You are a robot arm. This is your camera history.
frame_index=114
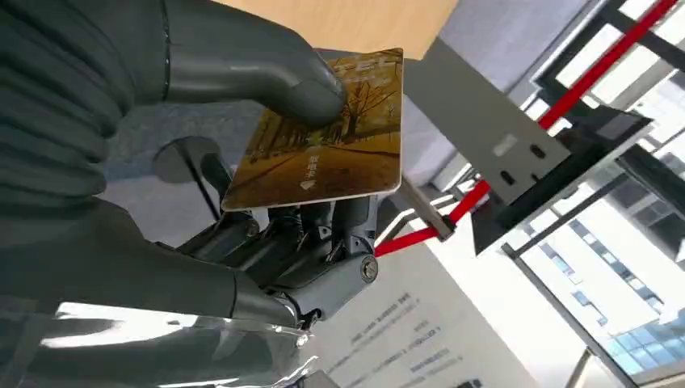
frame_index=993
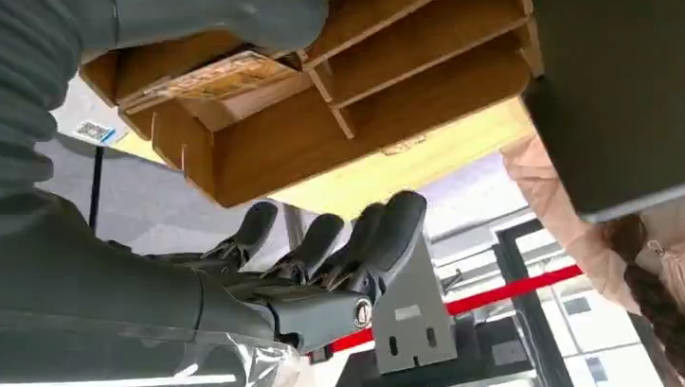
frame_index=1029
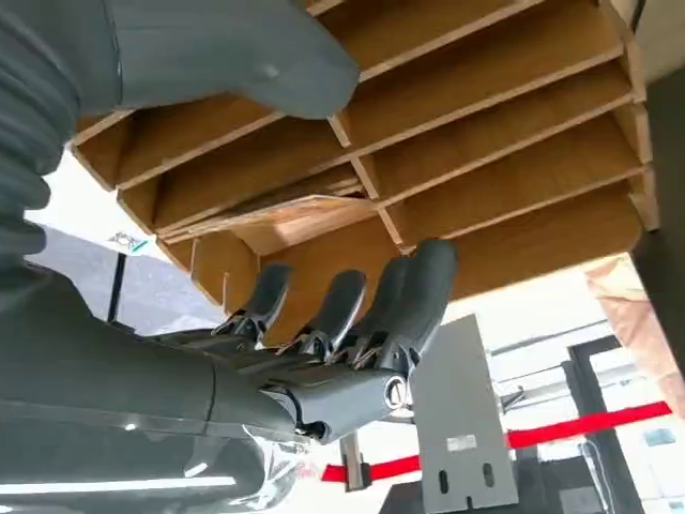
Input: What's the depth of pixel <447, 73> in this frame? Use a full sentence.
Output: By my estimate, pixel <447, 73> is 0.6 ft from the camera.
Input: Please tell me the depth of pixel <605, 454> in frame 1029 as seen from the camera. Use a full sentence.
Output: The distance from the camera to pixel <605, 454> in frame 1029 is 9.2 ft.
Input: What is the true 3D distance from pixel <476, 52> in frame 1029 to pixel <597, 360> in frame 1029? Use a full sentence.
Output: Measured in 3D, the distance from pixel <476, 52> in frame 1029 to pixel <597, 360> in frame 1029 is 11.6 ft.
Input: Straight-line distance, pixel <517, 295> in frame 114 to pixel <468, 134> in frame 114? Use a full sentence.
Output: distance from pixel <517, 295> in frame 114 to pixel <468, 134> in frame 114 is roughly 8.7 ft
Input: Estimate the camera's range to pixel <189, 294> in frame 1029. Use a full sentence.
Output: By my estimate, pixel <189, 294> in frame 1029 is 6.7 ft from the camera.
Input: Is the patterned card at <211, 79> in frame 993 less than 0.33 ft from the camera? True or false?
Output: false
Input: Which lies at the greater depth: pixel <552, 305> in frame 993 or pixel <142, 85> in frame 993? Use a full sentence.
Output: Checking pixel <552, 305> in frame 993 against pixel <142, 85> in frame 993, the farther from the camera turns out to be pixel <552, 305> in frame 993.
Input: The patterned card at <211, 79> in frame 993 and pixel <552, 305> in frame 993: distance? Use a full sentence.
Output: Measured in 3D, the distance from the patterned card at <211, 79> in frame 993 to pixel <552, 305> in frame 993 is 12.4 ft.
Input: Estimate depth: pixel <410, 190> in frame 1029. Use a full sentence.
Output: By my estimate, pixel <410, 190> in frame 1029 is 0.6 ft from the camera.
